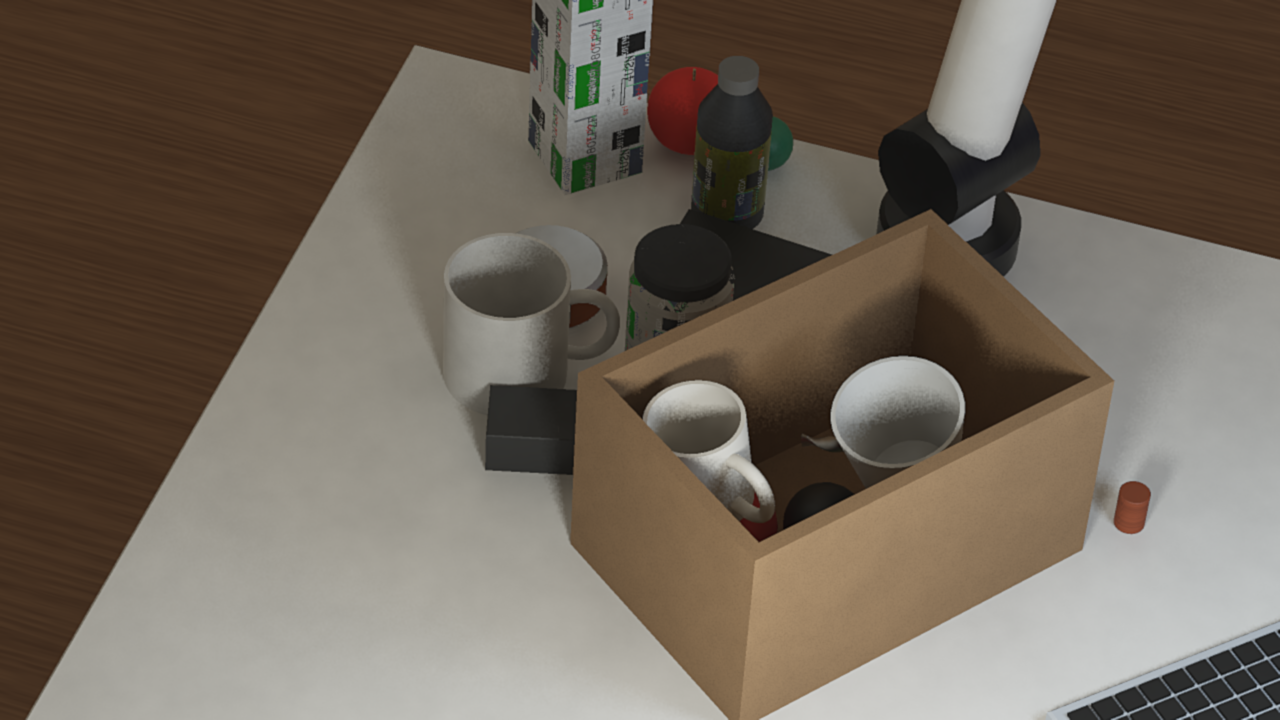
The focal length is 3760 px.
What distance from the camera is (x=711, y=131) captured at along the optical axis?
2.797 metres

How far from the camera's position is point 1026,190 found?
153.36 inches

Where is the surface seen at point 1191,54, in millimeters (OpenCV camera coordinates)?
(595, -330, 4061)

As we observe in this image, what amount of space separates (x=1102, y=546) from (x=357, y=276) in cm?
59.3

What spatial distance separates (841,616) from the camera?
2.507 metres

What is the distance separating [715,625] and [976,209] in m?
0.469

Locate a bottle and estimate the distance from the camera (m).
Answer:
[733,146], 2.798 m

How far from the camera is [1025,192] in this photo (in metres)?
3.893

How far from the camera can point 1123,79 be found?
4.027 m

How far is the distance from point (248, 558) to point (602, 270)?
36.0 cm

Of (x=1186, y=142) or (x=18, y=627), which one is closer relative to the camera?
(x=18, y=627)

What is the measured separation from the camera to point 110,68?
3.968 m

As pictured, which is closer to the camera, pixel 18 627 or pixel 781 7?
pixel 18 627

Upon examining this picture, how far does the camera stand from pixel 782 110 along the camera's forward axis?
13.016ft

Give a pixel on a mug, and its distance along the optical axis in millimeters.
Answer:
(712,444), 2575 millimeters

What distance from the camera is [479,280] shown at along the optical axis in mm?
2732

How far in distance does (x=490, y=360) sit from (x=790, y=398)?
0.215 meters

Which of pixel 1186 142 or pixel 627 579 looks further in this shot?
pixel 1186 142

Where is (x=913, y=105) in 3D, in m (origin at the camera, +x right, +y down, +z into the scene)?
(0.289, -0.269, 3.982)
